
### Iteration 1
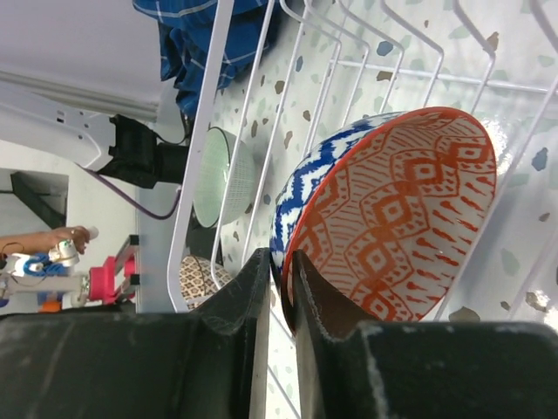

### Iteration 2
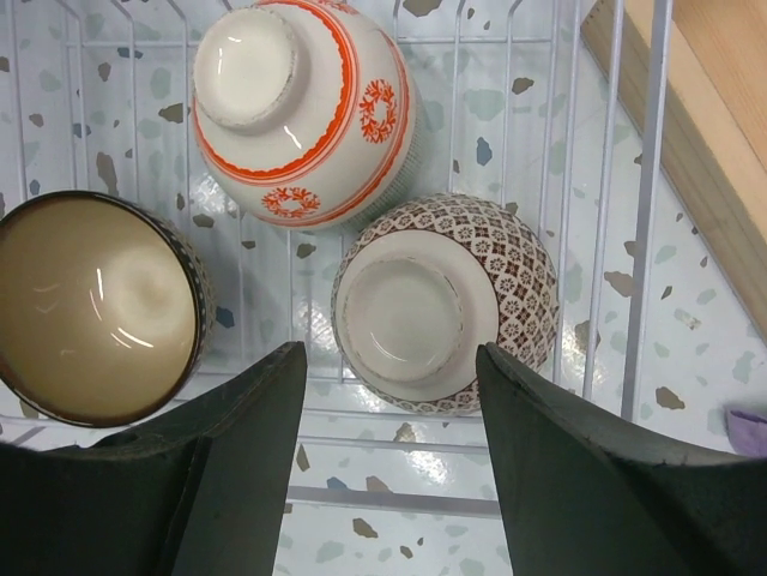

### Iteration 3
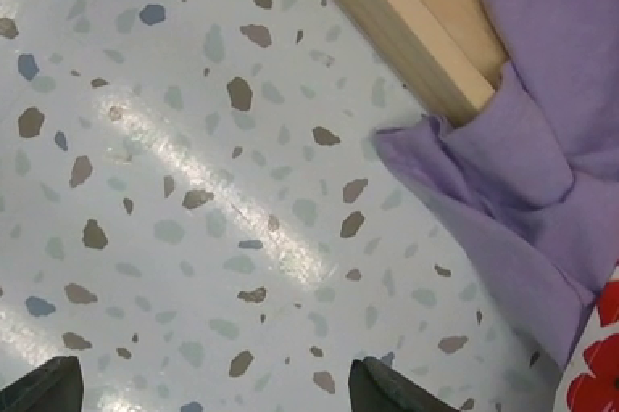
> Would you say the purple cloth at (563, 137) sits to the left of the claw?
no
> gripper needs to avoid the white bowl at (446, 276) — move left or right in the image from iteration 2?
left
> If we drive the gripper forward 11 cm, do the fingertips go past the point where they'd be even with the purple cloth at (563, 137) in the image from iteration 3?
no
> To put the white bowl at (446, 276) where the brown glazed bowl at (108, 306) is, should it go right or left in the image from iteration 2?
left
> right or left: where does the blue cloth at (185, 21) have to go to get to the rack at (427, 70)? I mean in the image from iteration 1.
right
